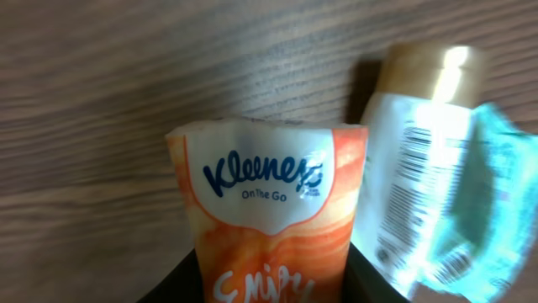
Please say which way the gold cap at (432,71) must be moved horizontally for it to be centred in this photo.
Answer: left
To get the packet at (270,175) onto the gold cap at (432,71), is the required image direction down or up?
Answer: up
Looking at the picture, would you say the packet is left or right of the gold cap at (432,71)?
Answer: left
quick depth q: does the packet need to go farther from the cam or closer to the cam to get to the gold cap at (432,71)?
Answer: farther
